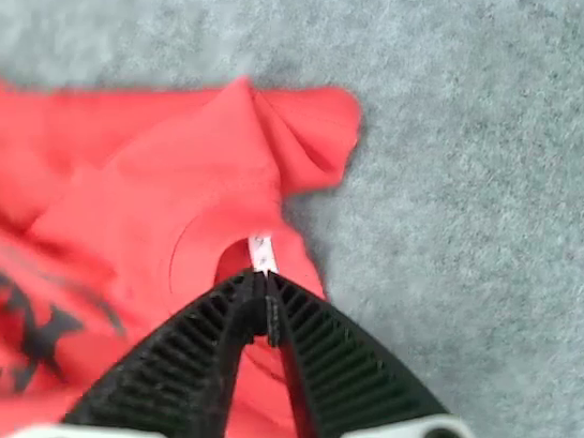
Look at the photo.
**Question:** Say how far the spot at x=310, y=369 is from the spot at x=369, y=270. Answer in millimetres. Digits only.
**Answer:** 139

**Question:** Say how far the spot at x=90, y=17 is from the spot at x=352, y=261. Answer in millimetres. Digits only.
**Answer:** 152

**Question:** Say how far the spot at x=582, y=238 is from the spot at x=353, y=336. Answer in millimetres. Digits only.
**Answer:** 181

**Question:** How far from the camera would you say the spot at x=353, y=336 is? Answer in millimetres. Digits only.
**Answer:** 105

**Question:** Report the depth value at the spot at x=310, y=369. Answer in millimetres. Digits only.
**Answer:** 96

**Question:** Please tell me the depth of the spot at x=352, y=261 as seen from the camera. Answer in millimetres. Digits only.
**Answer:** 229

